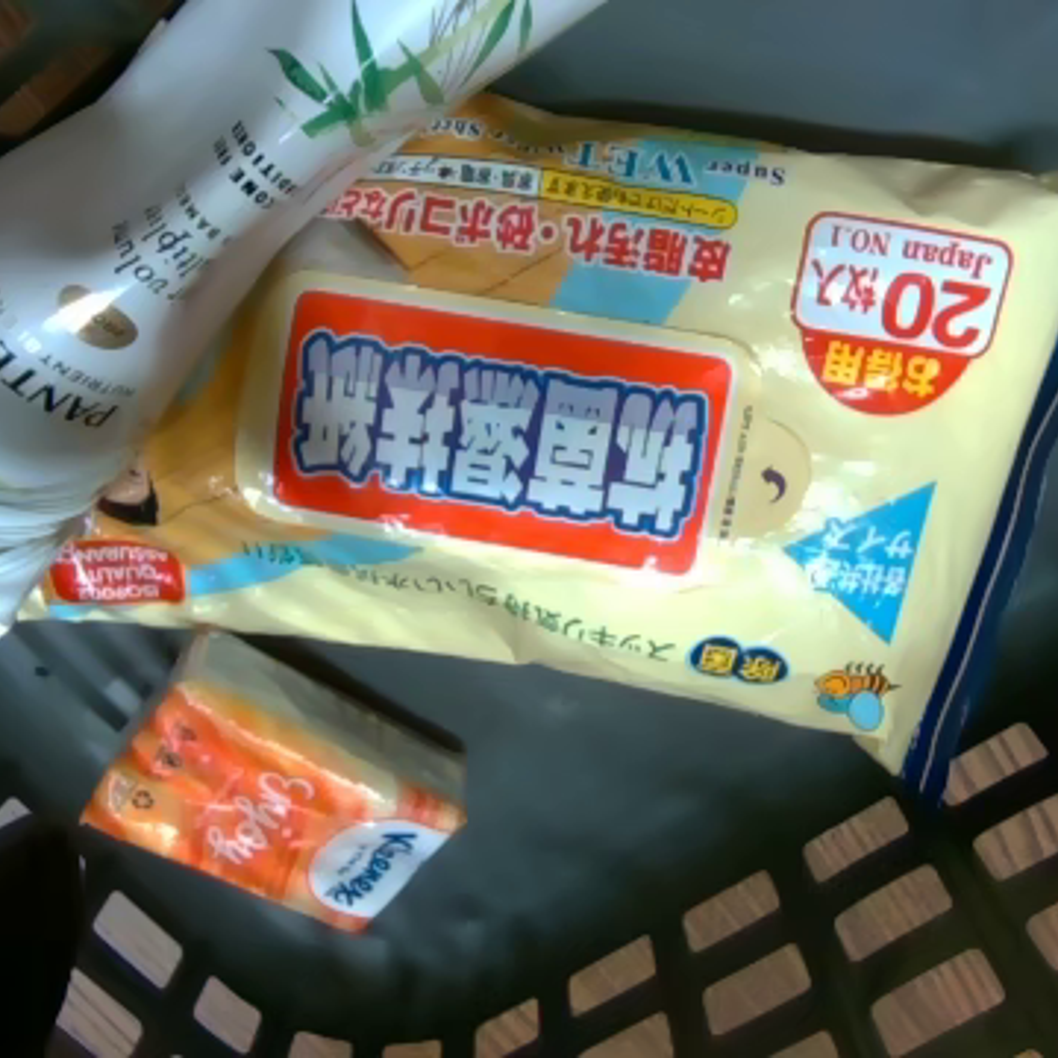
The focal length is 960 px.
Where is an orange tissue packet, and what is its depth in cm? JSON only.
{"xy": [274, 792], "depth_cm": 21.3}
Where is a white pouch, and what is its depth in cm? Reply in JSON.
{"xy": [63, 265], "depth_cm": 13.8}
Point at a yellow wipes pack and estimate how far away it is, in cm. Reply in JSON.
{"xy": [592, 442], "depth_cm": 17.7}
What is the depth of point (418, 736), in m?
0.24
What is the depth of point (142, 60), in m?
0.16
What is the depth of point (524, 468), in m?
0.18
